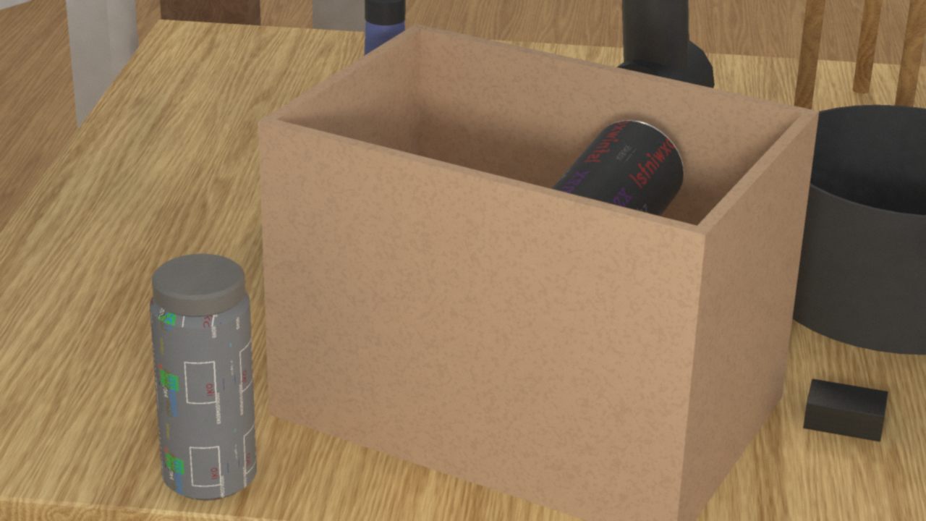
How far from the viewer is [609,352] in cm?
104.5

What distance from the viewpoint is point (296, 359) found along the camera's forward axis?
117.1 cm

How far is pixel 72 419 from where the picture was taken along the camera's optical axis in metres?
1.20

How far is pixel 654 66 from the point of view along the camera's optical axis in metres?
1.44

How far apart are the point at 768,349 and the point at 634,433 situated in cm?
15.6

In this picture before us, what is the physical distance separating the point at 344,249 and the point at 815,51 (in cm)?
62.0

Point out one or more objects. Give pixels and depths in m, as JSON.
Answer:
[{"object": "block", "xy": [846, 409], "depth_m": 1.189}]

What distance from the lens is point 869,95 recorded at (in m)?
1.72

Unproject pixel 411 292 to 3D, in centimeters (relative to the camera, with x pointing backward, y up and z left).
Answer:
(-109.9, -2.0, 3.2)

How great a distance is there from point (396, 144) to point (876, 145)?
0.42 metres

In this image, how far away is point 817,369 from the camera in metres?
1.27

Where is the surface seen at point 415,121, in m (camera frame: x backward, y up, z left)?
(-1.276, 0.101, 0.034)

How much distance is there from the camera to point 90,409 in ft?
3.96

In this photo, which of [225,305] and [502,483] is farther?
[502,483]

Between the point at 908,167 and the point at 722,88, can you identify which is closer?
the point at 908,167

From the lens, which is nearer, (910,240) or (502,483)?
(502,483)

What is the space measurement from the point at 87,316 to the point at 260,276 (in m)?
0.14

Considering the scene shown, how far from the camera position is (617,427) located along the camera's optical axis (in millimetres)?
1065
